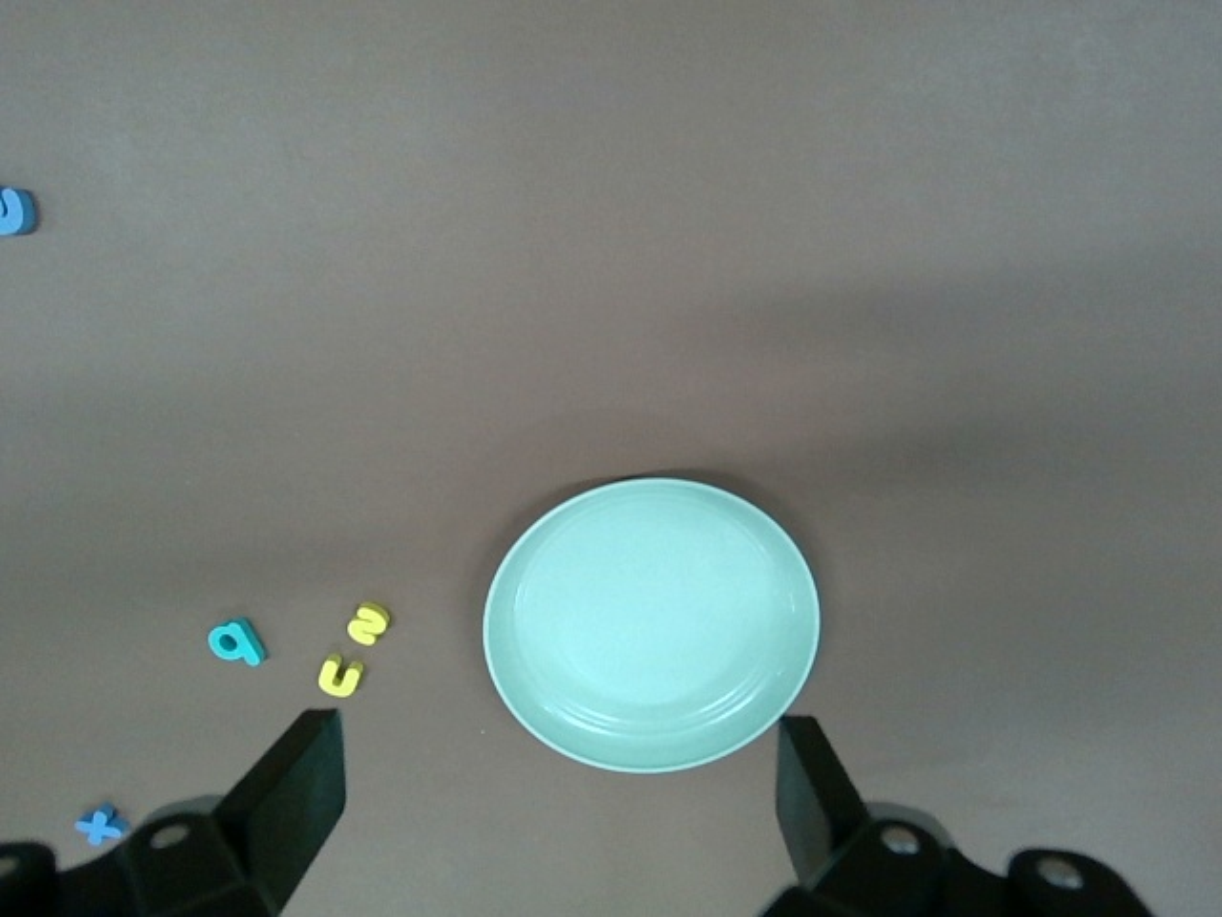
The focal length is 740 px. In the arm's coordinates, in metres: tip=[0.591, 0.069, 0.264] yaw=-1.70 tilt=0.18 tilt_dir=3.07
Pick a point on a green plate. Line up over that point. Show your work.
Green plate: pixel (653, 623)
Where the gripper would land: (585, 428)
Offset right in the image ≈ 0.040 m
Offset up in the image ≈ -0.124 m
Image right, in the arm's axes = (cos(yaw), sin(yaw)) = (cos(-1.70), sin(-1.70)) = (-0.129, -0.992)
Image up, in the arm's axes = (-sin(yaw), cos(yaw)) = (0.992, -0.129)
Move = offset right × image right + offset up × image up = 0.040 × (-0.129, -0.992) + (-0.124) × (0.992, -0.129) = (-0.128, -0.024) m
New position = tip + move = (0.591, 0.069) + (-0.128, -0.024) = (0.463, 0.045) m
Length of the move = √((-0.128)² + (-0.024)²) = 0.130 m
Lined up before moving (within 0.02 m)? 0.130 ≥ 0.02, so no
